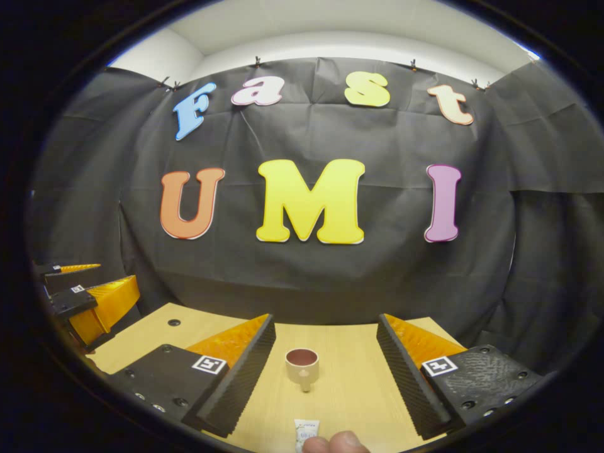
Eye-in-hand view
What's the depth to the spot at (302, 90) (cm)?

approx. 71.2 centimetres

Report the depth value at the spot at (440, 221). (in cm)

approx. 58.9 centimetres

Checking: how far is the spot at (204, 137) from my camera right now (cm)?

approx. 72.5 centimetres

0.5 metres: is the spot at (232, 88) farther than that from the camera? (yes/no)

yes

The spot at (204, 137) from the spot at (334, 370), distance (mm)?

approx. 1055 millimetres

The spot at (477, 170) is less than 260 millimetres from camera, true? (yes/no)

no

